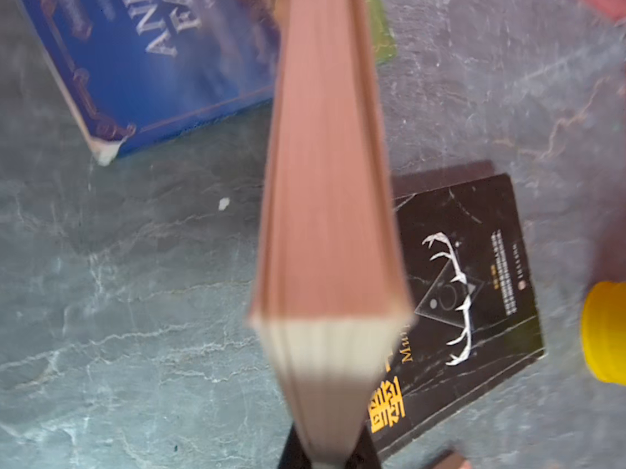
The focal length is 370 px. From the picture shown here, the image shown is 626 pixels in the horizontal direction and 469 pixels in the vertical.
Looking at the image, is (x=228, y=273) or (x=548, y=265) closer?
(x=228, y=273)

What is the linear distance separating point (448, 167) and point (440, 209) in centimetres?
4.6

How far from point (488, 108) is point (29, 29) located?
0.324 meters

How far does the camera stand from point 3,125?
0.576 feet

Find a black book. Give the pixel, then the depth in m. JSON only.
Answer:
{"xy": [462, 305], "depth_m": 0.273}

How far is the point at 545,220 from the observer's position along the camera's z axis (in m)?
0.346

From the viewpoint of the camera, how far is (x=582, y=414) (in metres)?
0.346

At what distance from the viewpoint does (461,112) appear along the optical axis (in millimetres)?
308

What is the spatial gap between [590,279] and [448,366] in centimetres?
21.7

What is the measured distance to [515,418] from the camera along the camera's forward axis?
1.009 ft

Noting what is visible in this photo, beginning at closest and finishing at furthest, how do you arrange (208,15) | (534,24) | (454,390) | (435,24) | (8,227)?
(8,227), (208,15), (454,390), (435,24), (534,24)

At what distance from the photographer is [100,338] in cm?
18.5

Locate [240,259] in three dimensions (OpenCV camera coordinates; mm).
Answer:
(-42, 13, 219)

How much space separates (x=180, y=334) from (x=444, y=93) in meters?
0.257

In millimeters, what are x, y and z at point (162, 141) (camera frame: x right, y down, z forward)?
(-82, -48, 205)

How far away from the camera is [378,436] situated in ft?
0.761

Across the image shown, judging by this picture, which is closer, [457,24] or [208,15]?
[208,15]

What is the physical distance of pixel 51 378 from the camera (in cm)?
17.5
